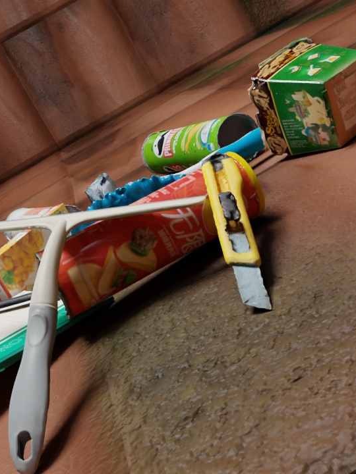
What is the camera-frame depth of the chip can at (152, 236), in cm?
57.0
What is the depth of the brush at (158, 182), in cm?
72.3
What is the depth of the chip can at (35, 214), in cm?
93.1
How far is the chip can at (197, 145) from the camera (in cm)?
90.2
